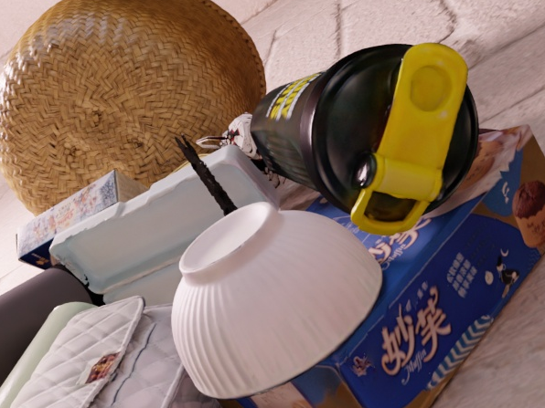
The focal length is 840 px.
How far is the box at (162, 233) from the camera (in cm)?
67.7
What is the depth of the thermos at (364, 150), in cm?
52.1
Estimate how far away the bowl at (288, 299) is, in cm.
44.3
